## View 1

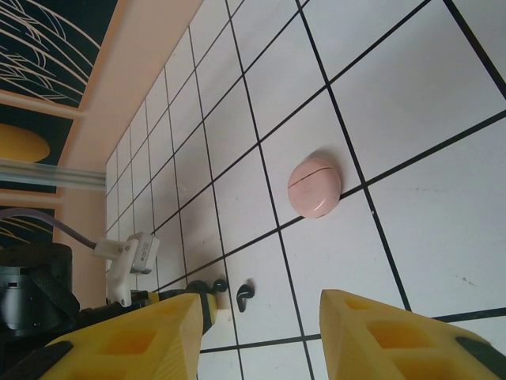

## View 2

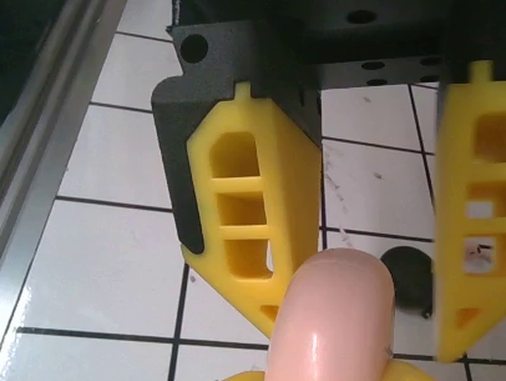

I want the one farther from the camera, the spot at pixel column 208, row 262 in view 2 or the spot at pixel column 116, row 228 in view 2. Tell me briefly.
The spot at pixel column 116, row 228 in view 2 sits farther back.
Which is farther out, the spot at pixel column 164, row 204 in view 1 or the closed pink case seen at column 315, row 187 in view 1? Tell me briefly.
It's the spot at pixel column 164, row 204 in view 1.
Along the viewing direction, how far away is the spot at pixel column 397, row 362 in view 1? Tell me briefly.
5.6 cm, roughly.
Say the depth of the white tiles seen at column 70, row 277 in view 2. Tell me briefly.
The depth is 33.1 cm.
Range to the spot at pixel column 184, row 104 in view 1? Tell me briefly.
It's roughly 50.6 cm from the lens.
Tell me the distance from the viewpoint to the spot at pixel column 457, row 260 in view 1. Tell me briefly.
Around 18.5 cm.
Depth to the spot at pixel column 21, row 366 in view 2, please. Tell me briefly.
About 29.2 cm from the camera.
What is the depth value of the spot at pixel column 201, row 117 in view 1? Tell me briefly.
45.6 cm or so.
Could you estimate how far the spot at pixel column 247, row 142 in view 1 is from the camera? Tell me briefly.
About 36.4 cm.
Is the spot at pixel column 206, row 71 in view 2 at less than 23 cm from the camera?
yep
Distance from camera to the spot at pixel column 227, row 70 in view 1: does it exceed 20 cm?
yep
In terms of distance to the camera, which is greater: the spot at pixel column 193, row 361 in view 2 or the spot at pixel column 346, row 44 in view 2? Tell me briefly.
The spot at pixel column 193, row 361 in view 2, I'd say.
